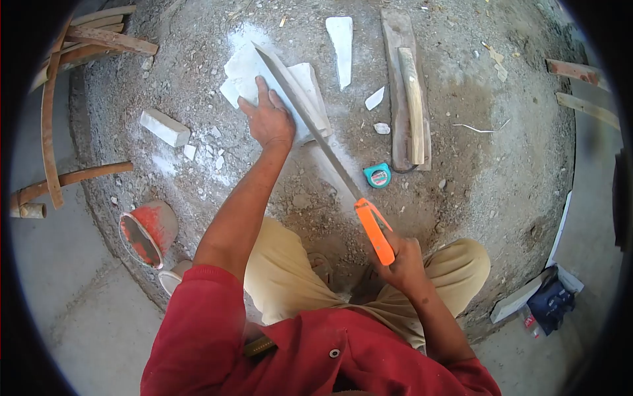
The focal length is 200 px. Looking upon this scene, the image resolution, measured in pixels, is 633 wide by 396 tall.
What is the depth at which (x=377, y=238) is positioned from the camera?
1.016ft

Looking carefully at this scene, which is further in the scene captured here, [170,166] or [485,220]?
[170,166]

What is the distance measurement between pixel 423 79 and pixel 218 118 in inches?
24.44

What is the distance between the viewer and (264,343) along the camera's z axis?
0.215 metres

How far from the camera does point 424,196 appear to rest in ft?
1.804

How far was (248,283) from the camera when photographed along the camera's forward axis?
0.388 meters

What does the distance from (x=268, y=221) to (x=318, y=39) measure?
1.629 feet

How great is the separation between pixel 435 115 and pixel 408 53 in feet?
0.613

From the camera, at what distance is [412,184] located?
21.46 inches

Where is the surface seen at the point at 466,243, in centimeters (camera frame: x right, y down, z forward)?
(33.0, 9.6, 35.9)

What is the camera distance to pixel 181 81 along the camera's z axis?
482 mm

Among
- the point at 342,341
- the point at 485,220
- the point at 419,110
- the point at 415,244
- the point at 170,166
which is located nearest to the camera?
the point at 342,341

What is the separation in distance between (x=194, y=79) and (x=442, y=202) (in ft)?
2.957

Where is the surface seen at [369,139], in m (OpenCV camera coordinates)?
(0.136, -0.163, 0.522)

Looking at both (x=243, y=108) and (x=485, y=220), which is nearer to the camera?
(x=243, y=108)

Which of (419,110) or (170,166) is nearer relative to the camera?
(419,110)

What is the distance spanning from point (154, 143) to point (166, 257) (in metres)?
0.621

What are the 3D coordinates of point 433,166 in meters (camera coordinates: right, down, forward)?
(0.329, -0.096, 0.513)

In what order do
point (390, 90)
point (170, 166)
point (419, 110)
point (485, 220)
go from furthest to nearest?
point (170, 166), point (485, 220), point (390, 90), point (419, 110)

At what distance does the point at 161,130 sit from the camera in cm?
49.2

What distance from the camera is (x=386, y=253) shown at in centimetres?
29.7

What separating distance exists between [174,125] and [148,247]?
582mm

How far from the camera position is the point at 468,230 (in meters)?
0.575
